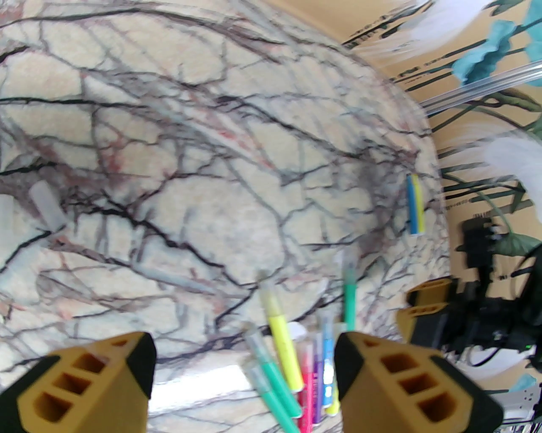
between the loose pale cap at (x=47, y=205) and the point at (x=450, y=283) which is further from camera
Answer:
the point at (x=450, y=283)
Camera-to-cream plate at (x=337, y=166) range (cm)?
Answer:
not in this picture
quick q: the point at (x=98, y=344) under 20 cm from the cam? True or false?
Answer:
true
